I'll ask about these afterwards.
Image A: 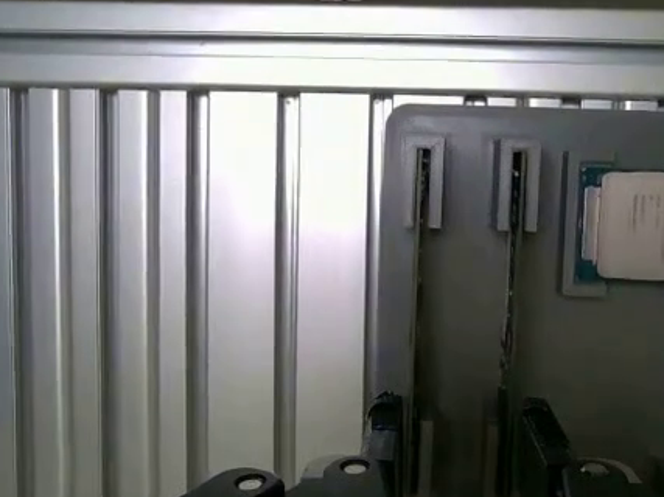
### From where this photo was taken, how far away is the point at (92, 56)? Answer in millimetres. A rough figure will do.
Around 272 millimetres.

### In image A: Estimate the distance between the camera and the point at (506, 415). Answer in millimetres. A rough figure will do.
Approximately 242 millimetres.

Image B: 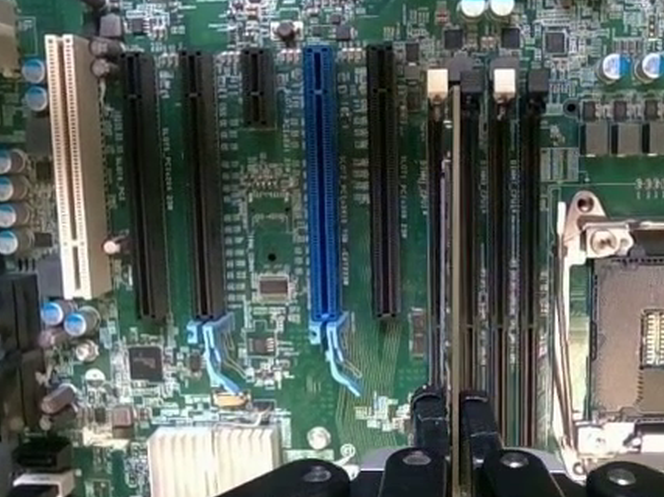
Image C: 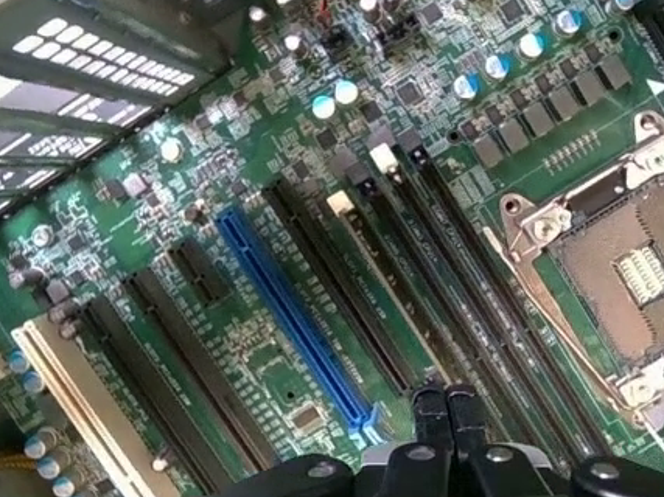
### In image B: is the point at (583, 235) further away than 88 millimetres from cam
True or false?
True

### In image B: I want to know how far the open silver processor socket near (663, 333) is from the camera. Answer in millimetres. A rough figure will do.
The depth is 200 millimetres.

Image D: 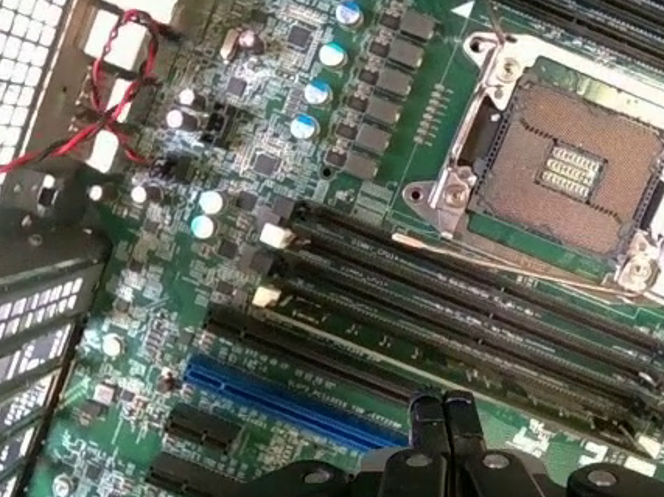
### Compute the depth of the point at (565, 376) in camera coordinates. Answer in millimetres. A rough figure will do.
I'd say 213 millimetres.

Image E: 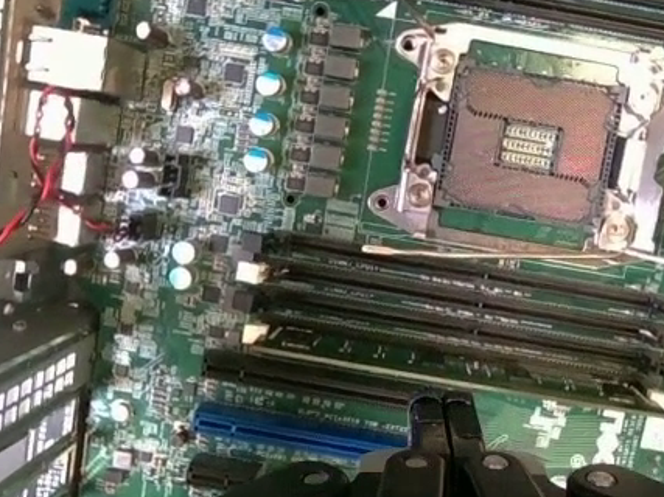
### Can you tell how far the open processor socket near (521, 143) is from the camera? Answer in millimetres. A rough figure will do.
About 208 millimetres.

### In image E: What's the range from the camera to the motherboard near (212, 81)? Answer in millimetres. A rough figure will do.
Maybe 219 millimetres.

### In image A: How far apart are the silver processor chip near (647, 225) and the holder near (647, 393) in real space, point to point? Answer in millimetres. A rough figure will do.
72 millimetres

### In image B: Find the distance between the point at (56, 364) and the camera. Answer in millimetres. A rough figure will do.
232 millimetres from the camera.

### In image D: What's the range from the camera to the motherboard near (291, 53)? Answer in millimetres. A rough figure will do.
215 millimetres from the camera.

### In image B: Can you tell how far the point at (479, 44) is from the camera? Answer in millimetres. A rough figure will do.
About 197 millimetres.

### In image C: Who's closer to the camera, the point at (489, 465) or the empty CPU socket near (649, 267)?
Should be the point at (489, 465).

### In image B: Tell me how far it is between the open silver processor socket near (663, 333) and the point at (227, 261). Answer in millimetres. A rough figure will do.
About 153 millimetres, straight-line.

